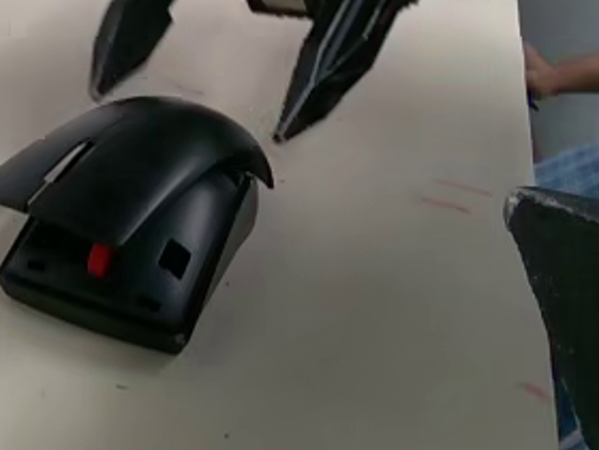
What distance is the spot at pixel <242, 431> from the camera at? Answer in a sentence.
The z-distance from the camera to the spot at pixel <242, 431> is 21.5 cm.
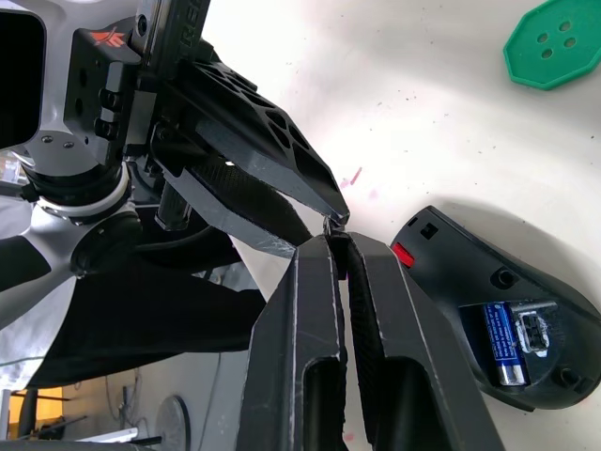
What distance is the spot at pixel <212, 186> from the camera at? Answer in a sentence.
The z-distance from the camera to the spot at pixel <212, 186> is 12.2 cm.
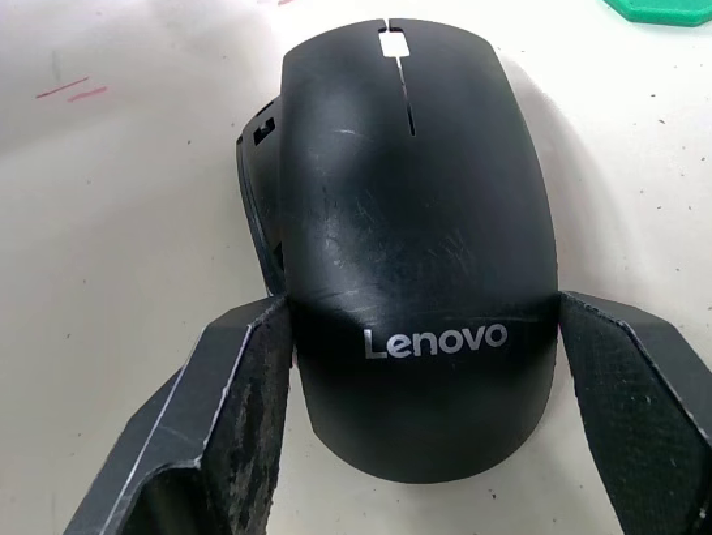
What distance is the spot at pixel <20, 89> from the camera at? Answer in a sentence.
The z-distance from the camera to the spot at pixel <20, 89> is 22.0 cm.
